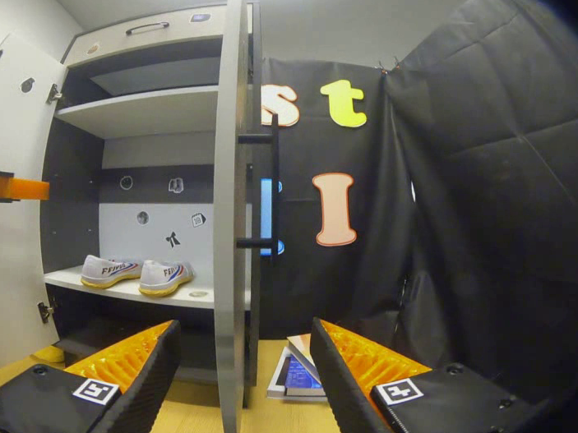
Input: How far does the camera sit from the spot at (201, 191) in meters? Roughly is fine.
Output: 0.69
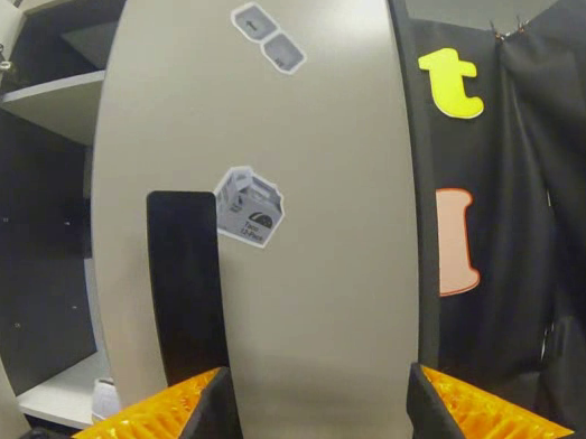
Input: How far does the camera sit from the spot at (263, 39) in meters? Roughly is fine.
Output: 0.29
